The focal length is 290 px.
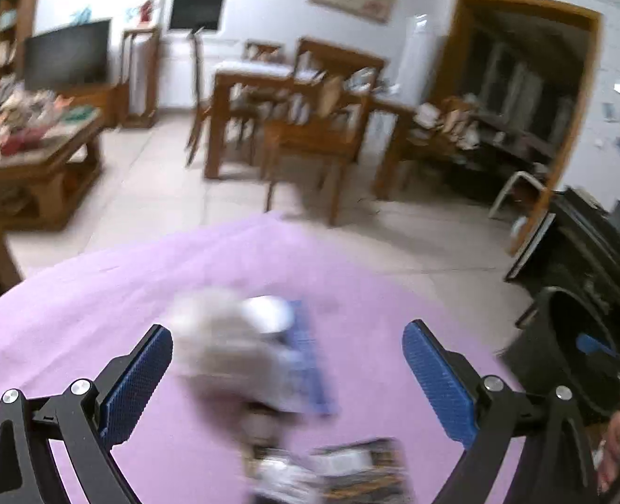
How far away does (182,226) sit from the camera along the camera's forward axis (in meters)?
1.47

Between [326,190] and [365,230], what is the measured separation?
1.692ft

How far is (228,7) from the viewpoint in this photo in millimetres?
2306

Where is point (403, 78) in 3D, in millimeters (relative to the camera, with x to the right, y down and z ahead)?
(1186, -2111, 2993)

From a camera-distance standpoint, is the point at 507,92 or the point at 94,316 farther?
the point at 507,92

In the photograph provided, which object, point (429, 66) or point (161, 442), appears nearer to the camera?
point (161, 442)

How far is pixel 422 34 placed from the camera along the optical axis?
2553 mm

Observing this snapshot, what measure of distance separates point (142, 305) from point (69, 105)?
2.12 m

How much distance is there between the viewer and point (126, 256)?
0.769 feet

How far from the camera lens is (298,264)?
11.38 inches

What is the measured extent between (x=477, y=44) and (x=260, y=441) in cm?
507.4

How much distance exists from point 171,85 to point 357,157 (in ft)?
7.49

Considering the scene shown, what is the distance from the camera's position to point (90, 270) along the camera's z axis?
0.685ft

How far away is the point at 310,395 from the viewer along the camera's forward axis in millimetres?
186

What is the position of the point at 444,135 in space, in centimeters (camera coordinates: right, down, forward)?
(138.9, -117.7, 257.2)

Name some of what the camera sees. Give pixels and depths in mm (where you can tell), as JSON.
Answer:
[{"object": "black bin", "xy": [561, 345]}, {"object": "purple tablecloth", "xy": [107, 308], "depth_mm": 190}]

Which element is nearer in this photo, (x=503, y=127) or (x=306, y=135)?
(x=306, y=135)

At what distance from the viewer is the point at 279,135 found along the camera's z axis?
1435 millimetres
